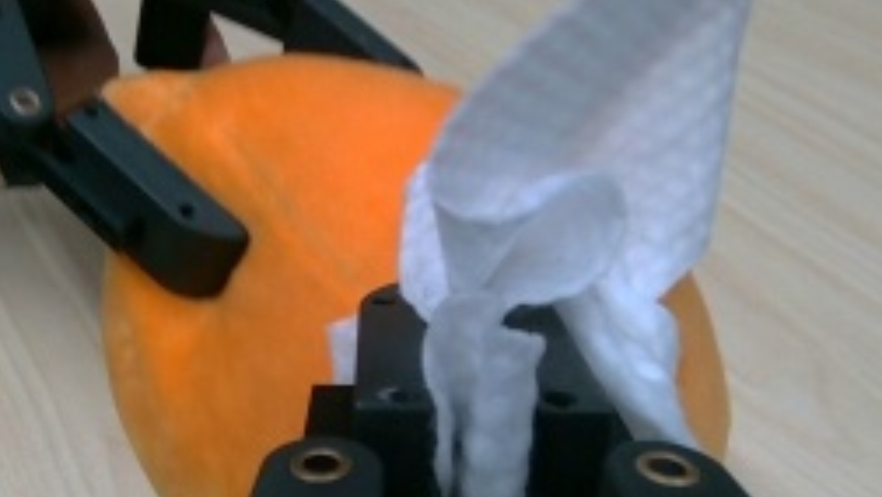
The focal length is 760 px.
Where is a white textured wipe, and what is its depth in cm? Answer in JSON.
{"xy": [561, 190], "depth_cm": 9.6}
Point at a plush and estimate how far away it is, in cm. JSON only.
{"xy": [299, 134], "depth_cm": 12.8}
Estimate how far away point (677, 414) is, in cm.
9.4
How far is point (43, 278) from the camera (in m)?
0.265
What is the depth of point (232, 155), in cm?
13.1
